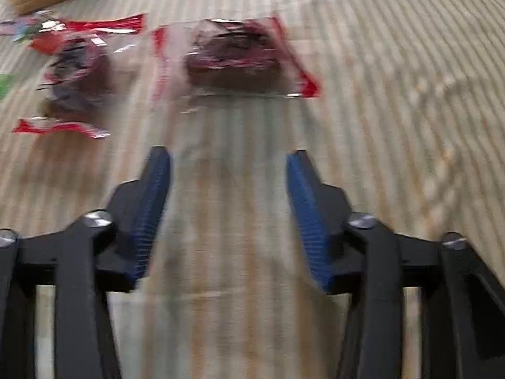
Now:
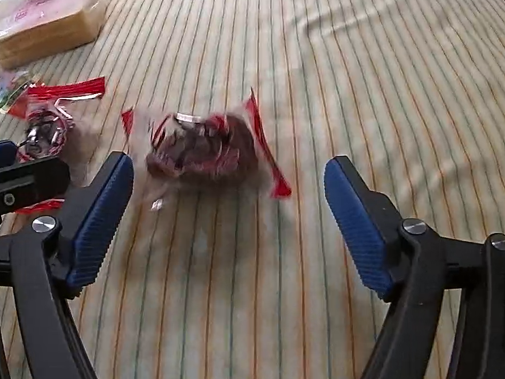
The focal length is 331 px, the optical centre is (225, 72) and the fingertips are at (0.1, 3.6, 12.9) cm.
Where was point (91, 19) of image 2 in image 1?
out of view
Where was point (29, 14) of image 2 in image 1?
out of view
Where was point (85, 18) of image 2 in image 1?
out of view
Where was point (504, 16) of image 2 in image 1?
out of view
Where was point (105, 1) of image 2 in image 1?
out of view
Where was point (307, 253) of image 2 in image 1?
[336, 149]
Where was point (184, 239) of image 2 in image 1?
[219, 138]
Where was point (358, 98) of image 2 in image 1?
[366, 26]
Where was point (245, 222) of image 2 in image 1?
[276, 119]
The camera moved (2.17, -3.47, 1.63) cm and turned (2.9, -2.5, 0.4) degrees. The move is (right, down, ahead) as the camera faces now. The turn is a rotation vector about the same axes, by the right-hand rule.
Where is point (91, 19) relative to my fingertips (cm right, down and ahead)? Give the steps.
In image 1: out of view, so can't triangulate
Depth ≈ 24.7 cm
Right of the camera ≈ -10.7 cm
Down from the camera ≈ -4.2 cm
From the fingertips = (right, down, depth) − fingertips = (-10.7, -4.2, 24.7) − (0.1, 3.6, 12.9) = (-10.8, -7.8, 11.8) cm
Would closing now pinch that exact spot? no
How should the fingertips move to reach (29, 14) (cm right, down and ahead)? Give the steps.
In image 1: out of view, so can't triangulate
Depth ≈ 24.1 cm
Right of the camera ≈ -16.6 cm
Down from the camera ≈ -4.9 cm
From the fingertips = (right, down, depth) − fingertips = (-16.6, -4.9, 24.1) − (0.1, 3.6, 12.9) = (-16.7, -8.5, 11.2) cm
Would closing now pinch that exact spot? no
